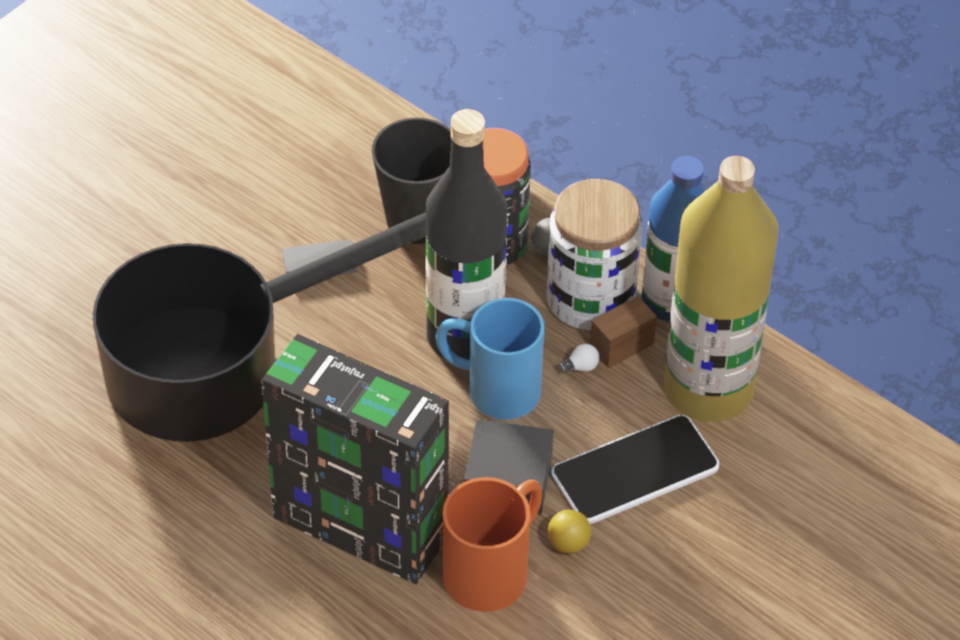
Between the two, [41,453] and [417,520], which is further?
[41,453]

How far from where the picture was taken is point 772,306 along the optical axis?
342.5 cm

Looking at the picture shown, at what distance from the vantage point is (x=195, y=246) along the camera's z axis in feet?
8.310

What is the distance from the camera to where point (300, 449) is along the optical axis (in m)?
2.335

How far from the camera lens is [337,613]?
93.82 inches

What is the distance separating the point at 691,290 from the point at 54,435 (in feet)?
2.041

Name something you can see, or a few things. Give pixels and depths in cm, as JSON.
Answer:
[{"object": "bottle", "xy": [464, 236], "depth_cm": 242.2}, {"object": "box", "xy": [357, 457], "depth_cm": 229.7}]

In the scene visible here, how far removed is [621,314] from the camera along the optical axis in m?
2.552

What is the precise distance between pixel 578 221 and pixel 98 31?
649mm

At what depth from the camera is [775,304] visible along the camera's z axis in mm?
3427

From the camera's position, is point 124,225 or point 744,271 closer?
point 744,271

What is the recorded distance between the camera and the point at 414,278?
8.641 ft

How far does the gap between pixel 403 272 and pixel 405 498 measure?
39.1cm

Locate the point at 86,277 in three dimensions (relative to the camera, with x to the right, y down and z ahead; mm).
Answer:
(-393, -42, 2629)

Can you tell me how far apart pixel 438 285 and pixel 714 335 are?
0.878ft

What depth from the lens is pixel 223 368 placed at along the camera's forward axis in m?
2.554

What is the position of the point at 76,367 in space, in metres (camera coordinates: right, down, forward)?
(-0.392, 0.046, 2.557)

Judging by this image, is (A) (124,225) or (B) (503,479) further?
(A) (124,225)
